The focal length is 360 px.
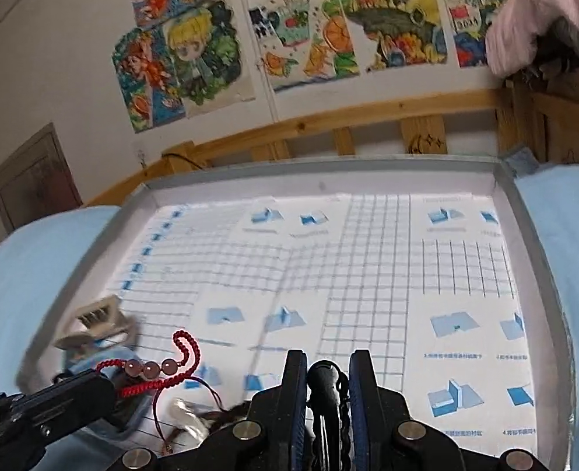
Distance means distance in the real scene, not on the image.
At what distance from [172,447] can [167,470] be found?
0.13m

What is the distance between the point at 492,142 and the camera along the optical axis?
0.88 metres

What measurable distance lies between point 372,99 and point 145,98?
778 millimetres

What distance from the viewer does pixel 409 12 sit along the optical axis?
0.81m

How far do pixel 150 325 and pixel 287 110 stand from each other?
92.0 cm

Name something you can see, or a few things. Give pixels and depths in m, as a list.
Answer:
- black clip (329, 436): 0.097 m

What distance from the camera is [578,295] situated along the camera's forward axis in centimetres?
15.6

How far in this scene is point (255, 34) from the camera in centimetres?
95.5

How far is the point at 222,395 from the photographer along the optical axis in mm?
190

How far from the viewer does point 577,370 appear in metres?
0.12

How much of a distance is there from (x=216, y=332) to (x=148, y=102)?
1166mm

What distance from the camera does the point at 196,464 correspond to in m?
0.06

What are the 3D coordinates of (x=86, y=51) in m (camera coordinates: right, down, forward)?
(-0.811, -0.738, 1.112)

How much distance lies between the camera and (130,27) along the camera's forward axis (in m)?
1.03

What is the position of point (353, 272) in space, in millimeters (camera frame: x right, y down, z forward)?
(43, 25, 236)

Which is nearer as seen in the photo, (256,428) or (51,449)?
(256,428)

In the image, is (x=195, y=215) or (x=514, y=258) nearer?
(x=514, y=258)

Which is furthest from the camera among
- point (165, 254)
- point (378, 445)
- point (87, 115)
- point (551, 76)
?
point (87, 115)
